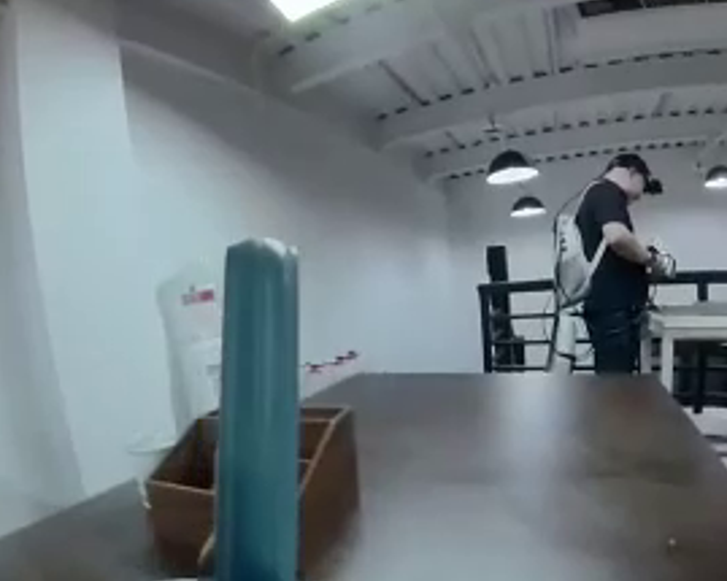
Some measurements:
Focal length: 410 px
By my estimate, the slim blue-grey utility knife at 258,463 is 65 millimeters from the camera.
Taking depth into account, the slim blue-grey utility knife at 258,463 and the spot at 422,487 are 470 millimeters apart.
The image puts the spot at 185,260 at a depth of 2136 millimeters.
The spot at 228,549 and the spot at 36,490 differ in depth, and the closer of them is the spot at 228,549.
